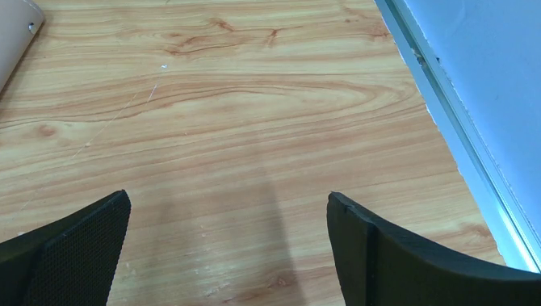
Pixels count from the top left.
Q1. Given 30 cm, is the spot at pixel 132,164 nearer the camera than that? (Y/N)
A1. Y

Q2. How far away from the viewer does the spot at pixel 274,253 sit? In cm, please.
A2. 19.5 cm

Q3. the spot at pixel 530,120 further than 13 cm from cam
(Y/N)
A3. Y

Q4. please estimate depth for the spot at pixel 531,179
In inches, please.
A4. 11.9 in

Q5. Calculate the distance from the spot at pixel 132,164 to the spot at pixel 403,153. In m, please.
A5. 0.179 m

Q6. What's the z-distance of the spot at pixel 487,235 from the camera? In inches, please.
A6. 9.3 in

